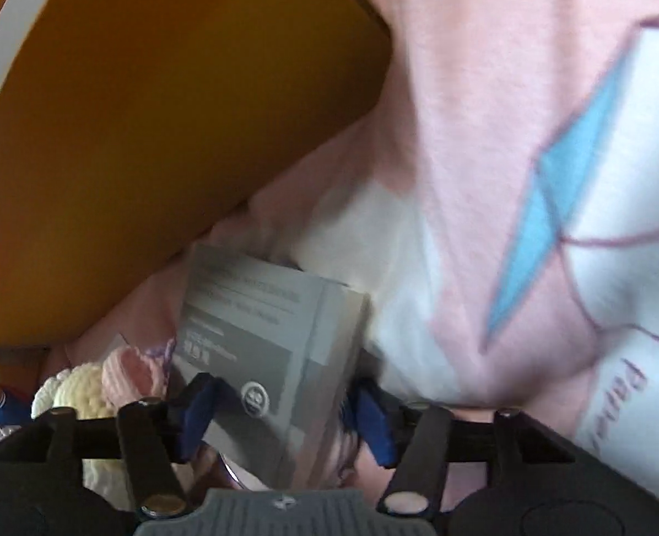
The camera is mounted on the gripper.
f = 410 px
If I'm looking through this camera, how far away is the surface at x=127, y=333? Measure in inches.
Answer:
7.8
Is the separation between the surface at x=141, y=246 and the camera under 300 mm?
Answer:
yes
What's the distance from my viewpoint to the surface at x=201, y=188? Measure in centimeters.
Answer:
13.9
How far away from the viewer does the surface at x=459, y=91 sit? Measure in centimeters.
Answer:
7.1
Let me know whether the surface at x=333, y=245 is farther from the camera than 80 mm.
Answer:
yes
